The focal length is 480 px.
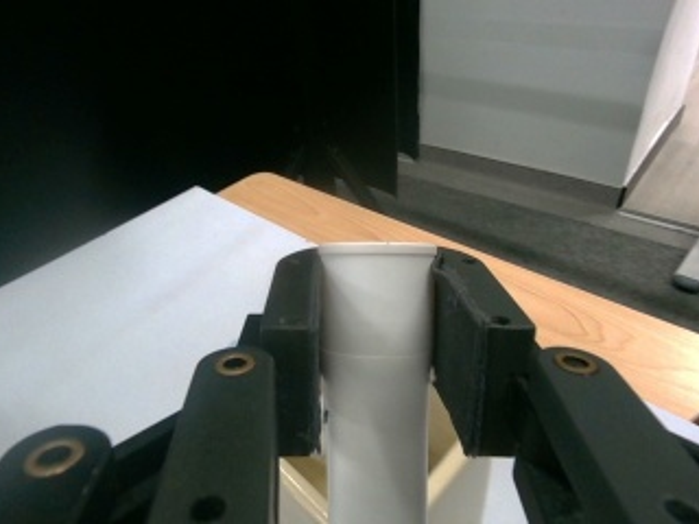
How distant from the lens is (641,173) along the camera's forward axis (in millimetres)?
1635

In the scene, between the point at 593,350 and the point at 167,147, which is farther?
the point at 167,147

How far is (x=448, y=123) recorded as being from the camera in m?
1.784

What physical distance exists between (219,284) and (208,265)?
0.035 m

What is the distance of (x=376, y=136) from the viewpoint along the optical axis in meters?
1.409

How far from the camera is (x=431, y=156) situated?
1898mm

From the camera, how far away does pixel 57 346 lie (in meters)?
0.378

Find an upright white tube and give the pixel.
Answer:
[374, 361]

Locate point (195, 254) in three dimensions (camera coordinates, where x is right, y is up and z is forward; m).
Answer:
(-0.152, 0.007, 0.463)

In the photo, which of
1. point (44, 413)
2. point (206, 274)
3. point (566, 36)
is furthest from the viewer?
point (566, 36)

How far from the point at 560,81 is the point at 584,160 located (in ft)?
0.855

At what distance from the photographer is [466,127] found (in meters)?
1.745

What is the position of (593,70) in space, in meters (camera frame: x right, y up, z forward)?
(0.699, 0.550, 1.382)

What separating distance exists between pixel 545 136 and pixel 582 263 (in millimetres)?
472

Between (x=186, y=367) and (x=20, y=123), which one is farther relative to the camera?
(x=20, y=123)

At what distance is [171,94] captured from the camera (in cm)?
93.1

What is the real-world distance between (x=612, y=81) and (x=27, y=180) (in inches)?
57.61

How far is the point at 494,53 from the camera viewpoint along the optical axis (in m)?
1.537
